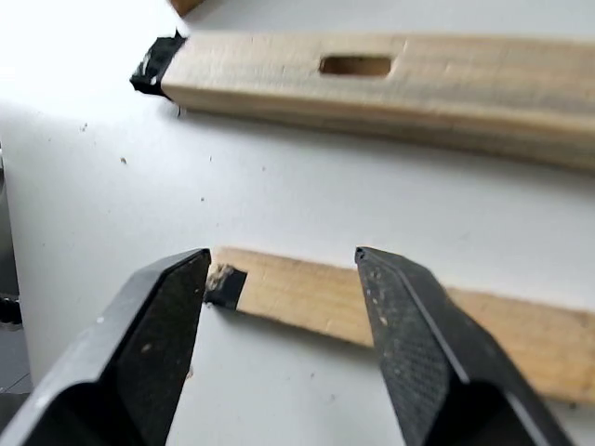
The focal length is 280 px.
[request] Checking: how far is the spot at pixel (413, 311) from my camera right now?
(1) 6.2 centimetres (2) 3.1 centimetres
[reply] 1
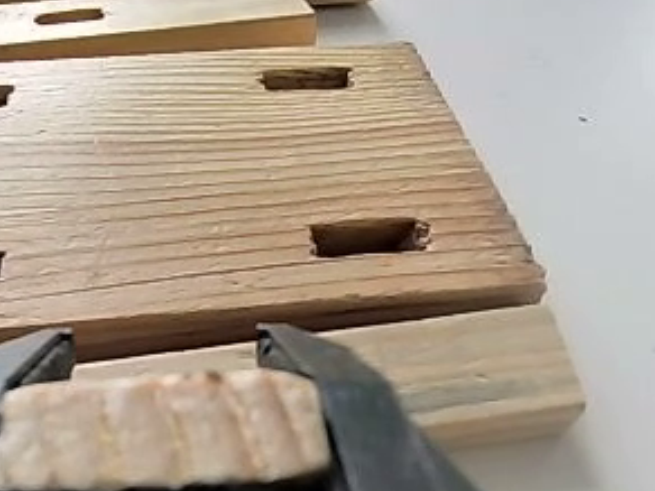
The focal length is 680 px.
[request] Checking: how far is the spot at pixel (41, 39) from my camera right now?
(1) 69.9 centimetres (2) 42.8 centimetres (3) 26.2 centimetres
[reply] 3
